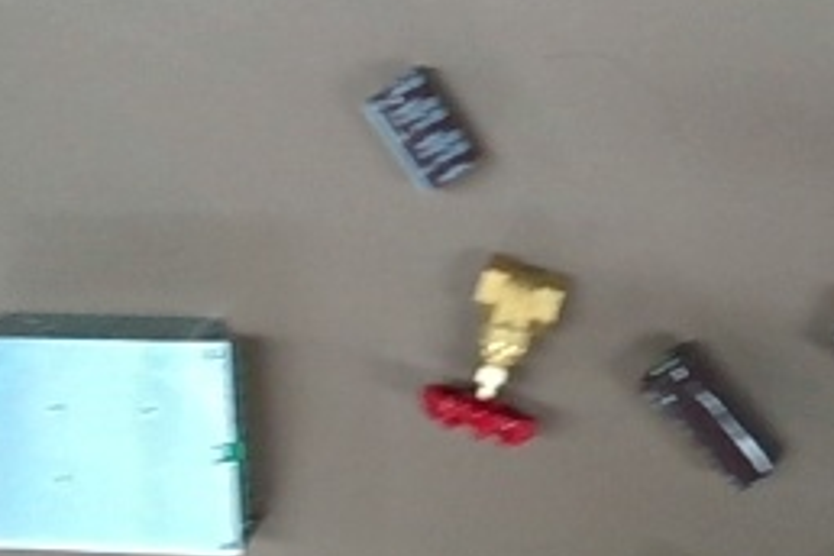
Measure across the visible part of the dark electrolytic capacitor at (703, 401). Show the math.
Actual size ≈ 6.5 cm
Endpoints: (662, 360), (772, 470)
Size in the image = sqrt((772 - 662)^2 + (470 - 360)^2) = 156 px
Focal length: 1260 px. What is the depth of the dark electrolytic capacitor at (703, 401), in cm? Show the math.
Depth = focal length * actual size / size in the image = 1260 * 6.5 / 156 = 52.5 cm
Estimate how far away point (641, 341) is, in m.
0.551
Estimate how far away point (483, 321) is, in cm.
55.5
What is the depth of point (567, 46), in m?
0.529
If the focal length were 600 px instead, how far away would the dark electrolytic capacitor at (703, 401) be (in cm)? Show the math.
Depth = focal length * actual size / size in the image = 600 * 6.5 / 156 = 25.0 cm
